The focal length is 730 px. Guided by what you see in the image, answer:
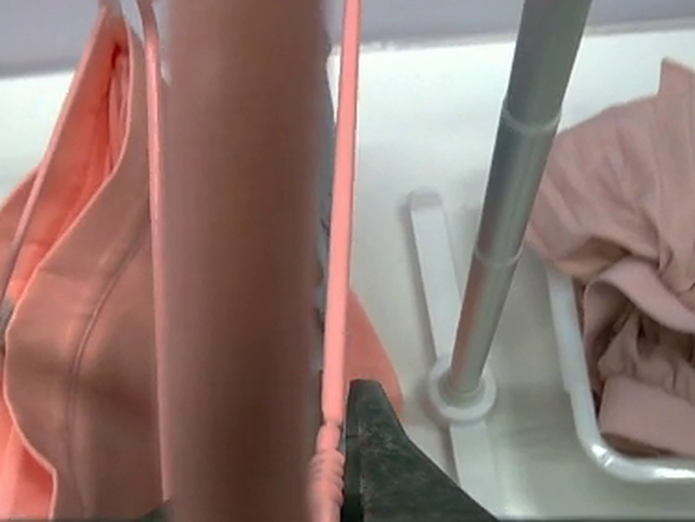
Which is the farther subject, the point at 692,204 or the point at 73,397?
the point at 692,204

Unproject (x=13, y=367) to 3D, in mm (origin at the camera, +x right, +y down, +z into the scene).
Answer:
(-158, 51, 343)

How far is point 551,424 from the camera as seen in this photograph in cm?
56.7

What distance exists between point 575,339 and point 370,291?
195 mm

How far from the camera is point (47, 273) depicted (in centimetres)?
36.3

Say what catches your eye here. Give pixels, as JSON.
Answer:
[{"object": "pink hanger", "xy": [246, 134]}]

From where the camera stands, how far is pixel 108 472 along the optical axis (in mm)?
373

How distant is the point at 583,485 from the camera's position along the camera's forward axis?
0.544 m

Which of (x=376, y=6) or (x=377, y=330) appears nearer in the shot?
(x=377, y=330)

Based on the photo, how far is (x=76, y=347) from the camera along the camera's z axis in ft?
1.227

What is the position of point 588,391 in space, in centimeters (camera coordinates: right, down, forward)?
(16.2, 8.8, 47.5)

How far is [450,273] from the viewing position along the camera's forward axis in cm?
61.5

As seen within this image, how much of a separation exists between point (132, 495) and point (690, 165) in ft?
1.388

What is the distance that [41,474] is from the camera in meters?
0.317

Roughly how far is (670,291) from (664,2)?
1.349 feet

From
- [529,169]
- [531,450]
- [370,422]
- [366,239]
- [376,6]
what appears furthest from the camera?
[376,6]

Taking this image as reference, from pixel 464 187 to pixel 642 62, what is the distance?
242mm

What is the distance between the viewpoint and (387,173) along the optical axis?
685 mm
